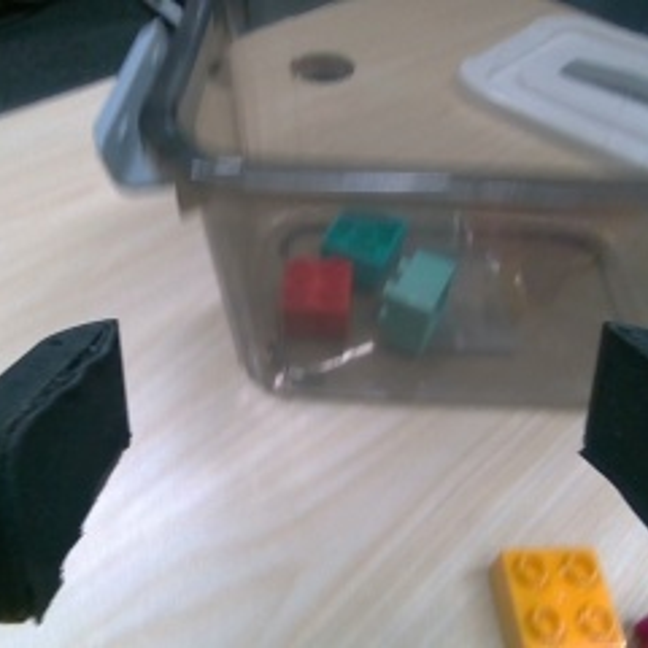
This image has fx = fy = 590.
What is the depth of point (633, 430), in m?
0.09
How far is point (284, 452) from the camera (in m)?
0.24
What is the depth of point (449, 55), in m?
0.27
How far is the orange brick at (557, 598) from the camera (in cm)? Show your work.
Physical span: about 3.5 cm
Endpoints: (495, 598), (608, 598)
Apparent span = 608 - 495 = 113 px
Distance from the camera = focal length * physical span / apparent span = 590 * 3.5 / 113 = 18.3 cm
